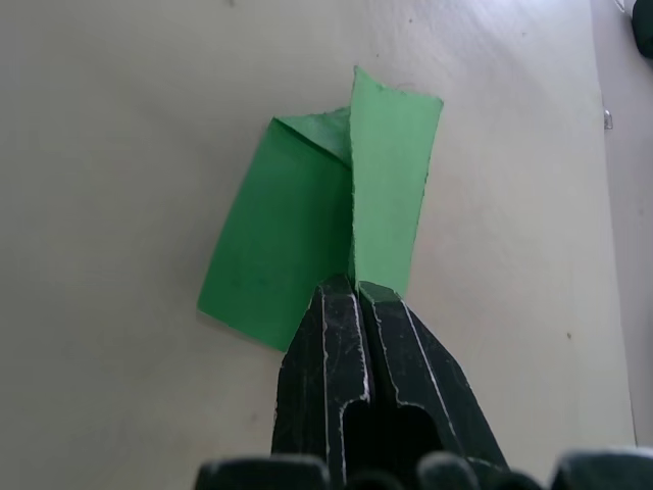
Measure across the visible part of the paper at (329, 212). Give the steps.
Physical span ≈ 6.6 cm
Edge pixels: (244, 180), (412, 244)
Span in pixels = √((412 - 244)² + (244 - 180)²) = 180 px
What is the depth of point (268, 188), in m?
0.133
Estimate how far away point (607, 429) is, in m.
0.227
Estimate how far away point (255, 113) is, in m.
0.140
